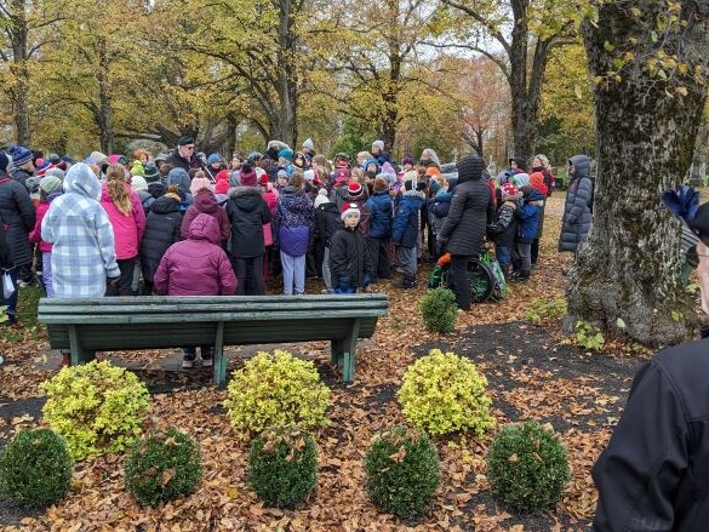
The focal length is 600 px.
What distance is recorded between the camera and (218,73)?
70.9ft

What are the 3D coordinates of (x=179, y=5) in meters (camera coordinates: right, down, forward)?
(-5.74, -8.56, 19.38)

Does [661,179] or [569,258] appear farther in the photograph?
[569,258]

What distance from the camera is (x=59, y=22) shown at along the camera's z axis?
2110 centimetres

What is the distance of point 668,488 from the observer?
1.67 meters

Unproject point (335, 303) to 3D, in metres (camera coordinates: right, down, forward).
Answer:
(-0.17, 0.32, 5.10)

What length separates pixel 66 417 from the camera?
3997 mm

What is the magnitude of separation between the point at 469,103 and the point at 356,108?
750 cm

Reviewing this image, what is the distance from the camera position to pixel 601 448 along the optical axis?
4.34 m

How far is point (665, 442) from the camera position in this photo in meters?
1.63

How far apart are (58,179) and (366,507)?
19.0 ft

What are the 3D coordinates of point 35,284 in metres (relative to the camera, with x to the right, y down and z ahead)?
(-5.10, 0.29, 9.31)

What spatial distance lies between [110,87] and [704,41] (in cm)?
2115

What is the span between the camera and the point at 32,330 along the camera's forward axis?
7.15 metres

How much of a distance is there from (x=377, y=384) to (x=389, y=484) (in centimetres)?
197

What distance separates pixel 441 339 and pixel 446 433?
2556 millimetres

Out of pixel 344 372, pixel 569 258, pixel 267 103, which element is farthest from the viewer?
pixel 267 103

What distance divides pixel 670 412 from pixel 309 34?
17474 millimetres

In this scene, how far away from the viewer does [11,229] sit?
6.99 metres

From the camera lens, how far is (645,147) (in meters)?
6.15

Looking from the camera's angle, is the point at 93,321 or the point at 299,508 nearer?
the point at 299,508

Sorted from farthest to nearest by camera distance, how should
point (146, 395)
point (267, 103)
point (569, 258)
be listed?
point (267, 103), point (569, 258), point (146, 395)

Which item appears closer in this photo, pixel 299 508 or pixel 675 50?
pixel 299 508
